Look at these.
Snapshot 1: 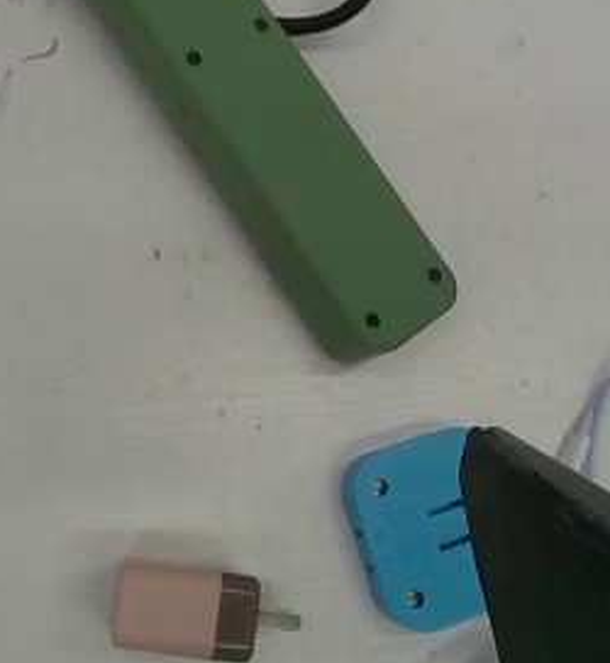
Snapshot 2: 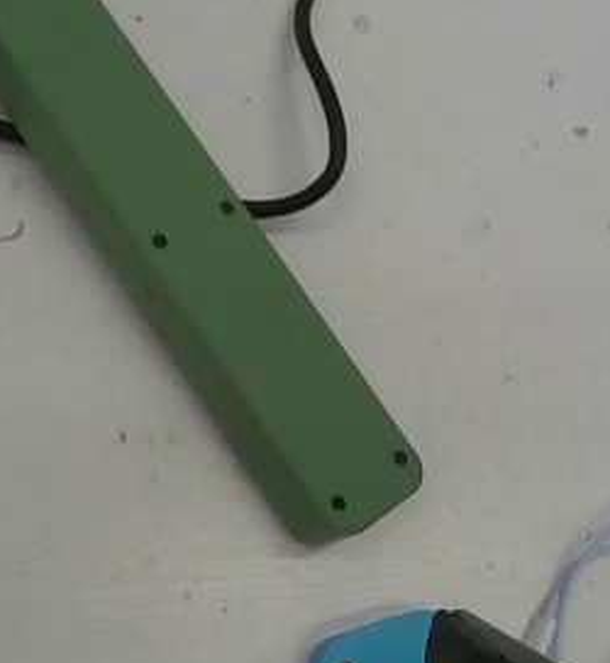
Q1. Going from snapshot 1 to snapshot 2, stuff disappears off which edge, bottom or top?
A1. bottom

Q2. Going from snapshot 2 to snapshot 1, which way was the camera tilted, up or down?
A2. down

